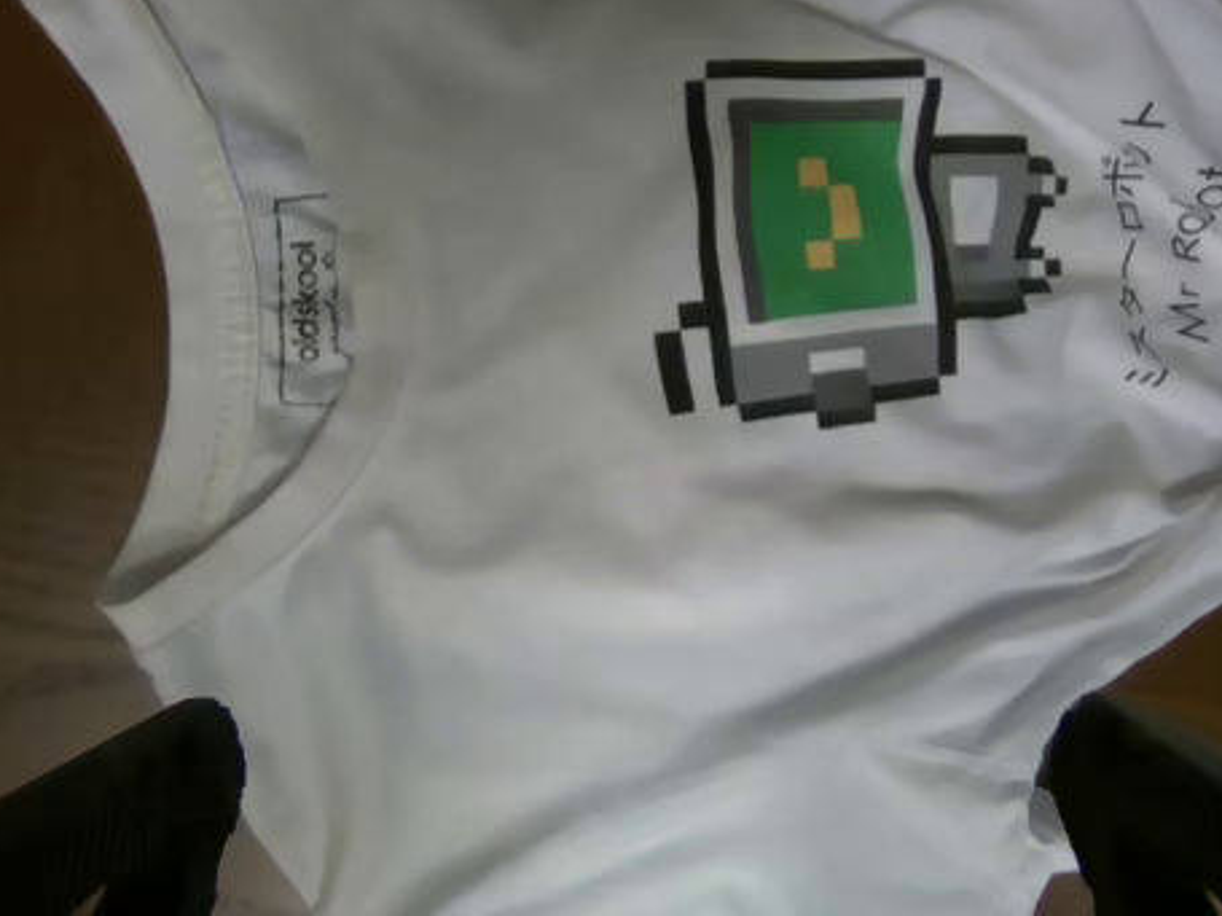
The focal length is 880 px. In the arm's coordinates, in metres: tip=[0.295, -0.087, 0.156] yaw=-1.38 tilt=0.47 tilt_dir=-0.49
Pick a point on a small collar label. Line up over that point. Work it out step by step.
Small collar label: pixel (310, 288)
Where the gripper would land: (468, 497)
Gap right in the image ~ -0.043 m
Gap up in the image ~ 0.059 m
Image right, in the arm's axes = (cos(yaw), sin(yaw)) = (cos(-1.38), sin(-1.38)) = (0.190, -0.982)
Image up, in the arm's axes = (-sin(yaw), cos(yaw)) = (0.982, 0.190)
Move = gap right * image right + gap up * image up = -0.043 * (0.190, -0.982) + 0.059 * (0.982, 0.190) = (0.050, 0.053) m
Target = tip + move = (0.295, -0.087) + (0.050, 0.053) = (0.345, -0.034) m
Distance to move = sqrt(0.050**2 + 0.053**2) = 0.073 m
Lined up before the move (within 0.02 m)? 0.073 >= 0.02, so no
